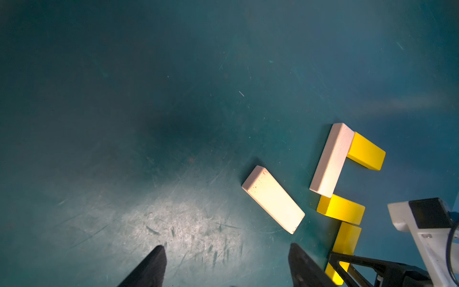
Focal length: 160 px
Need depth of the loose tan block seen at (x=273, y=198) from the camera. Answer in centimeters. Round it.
17 centimeters
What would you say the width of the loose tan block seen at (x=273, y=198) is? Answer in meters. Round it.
0.03 meters
